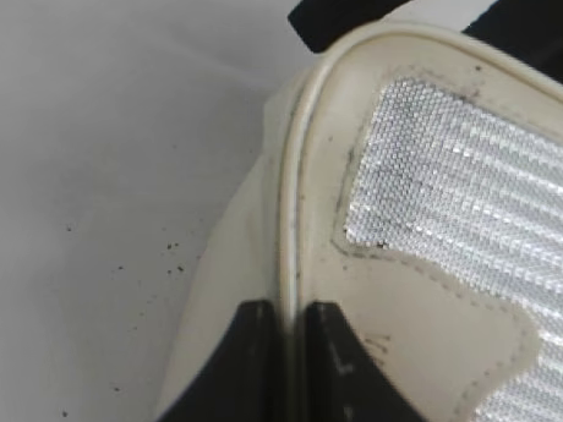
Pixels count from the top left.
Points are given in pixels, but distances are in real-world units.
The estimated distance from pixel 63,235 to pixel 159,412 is 0.084 m.
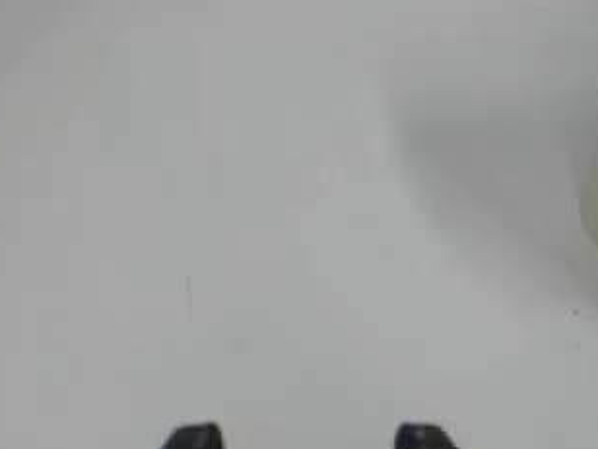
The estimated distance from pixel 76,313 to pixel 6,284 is 0.042 m.
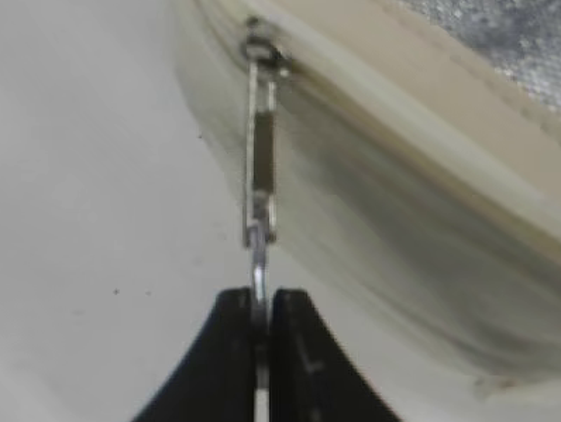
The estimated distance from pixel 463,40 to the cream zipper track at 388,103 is 0.019 m.
